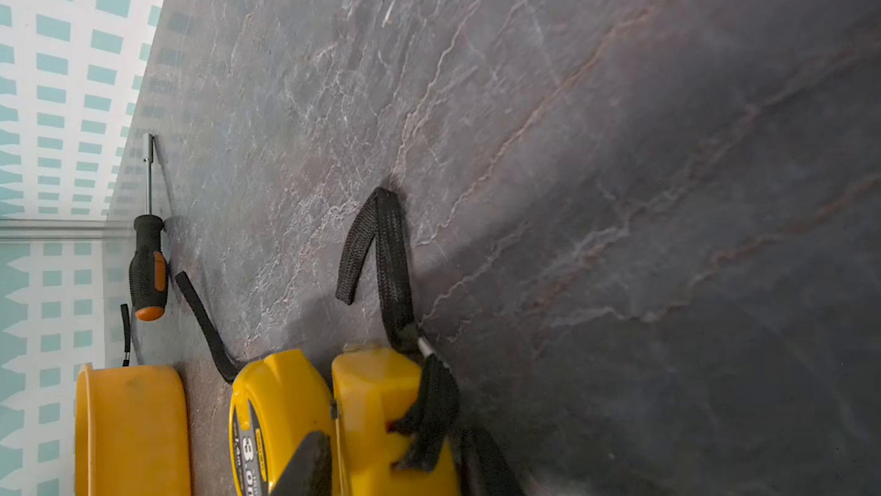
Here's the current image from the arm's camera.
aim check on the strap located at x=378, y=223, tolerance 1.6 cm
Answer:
no
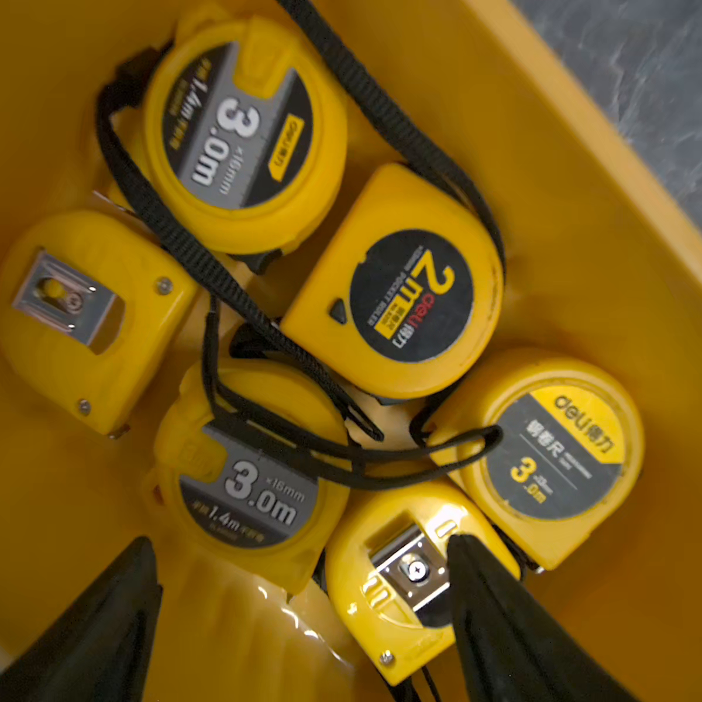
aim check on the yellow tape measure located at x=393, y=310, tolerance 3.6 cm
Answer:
no
